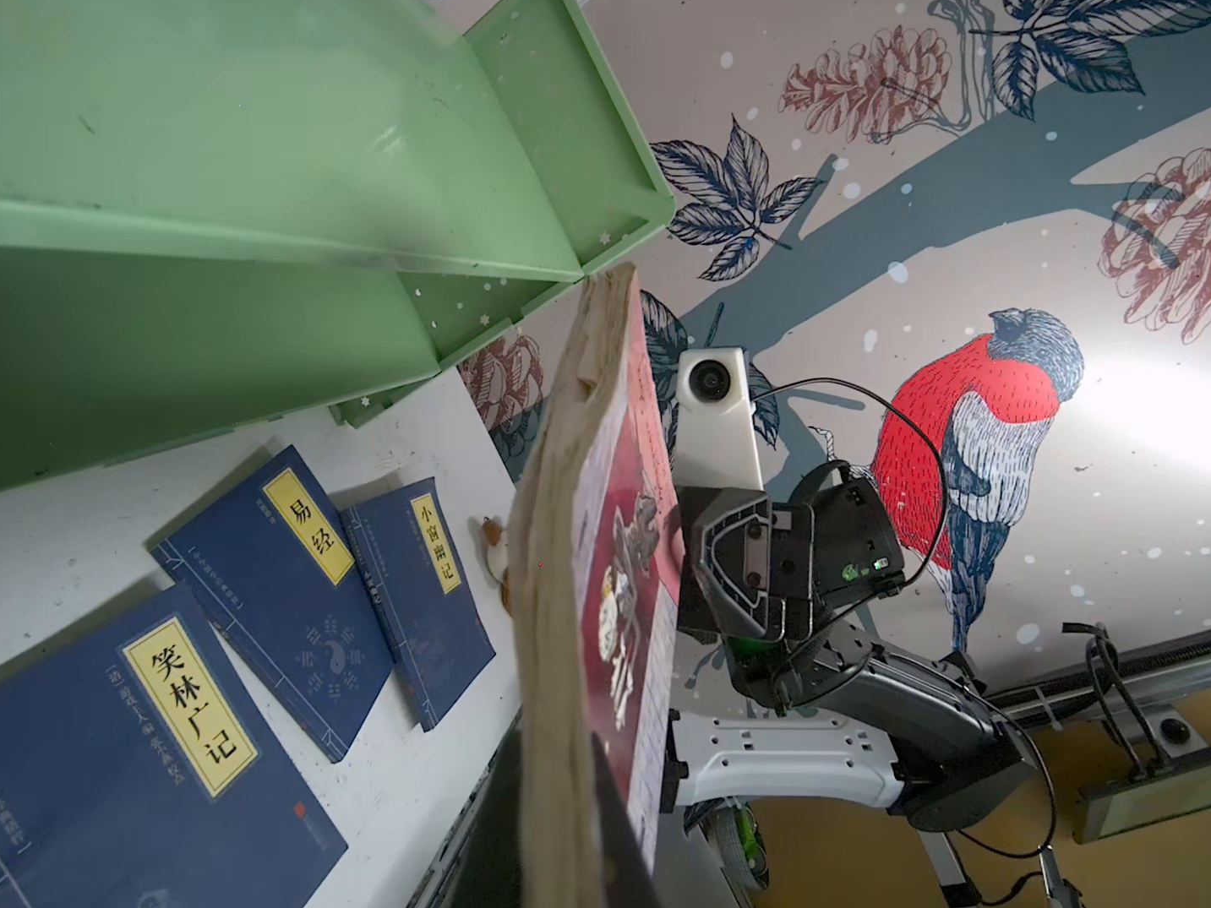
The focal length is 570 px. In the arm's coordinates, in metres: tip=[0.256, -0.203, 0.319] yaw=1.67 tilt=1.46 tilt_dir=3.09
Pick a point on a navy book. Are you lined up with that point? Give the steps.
Navy book: pixel (113, 799)
Where the gripper would land if lowered straight down: (410, 809)
Offset right in the image ≈ 0.044 m, ignoring height (the point only appears left of the landing spot because of the viewpoint)
Offset up in the image ≈ 0.079 m
Image right, in the arm's axes = (cos(yaw), sin(yaw)) = (cos(1.67), sin(1.67)) = (-0.099, 0.995)
Image up, in the arm's axes = (-sin(yaw), cos(yaw)) = (-0.995, -0.099)
Move = offset right × image right + offset up × image up = 0.044 × (-0.099, 0.995) + 0.079 × (-0.995, -0.099) = (-0.083, 0.036) m
Target = tip + move = (0.256, -0.203) + (-0.083, 0.036) = (0.173, -0.167) m
Distance to move = √((-0.083)² + 0.036²) = 0.090 m
Lined up (within 0.02 m)? 0.090 ≥ 0.02, so no
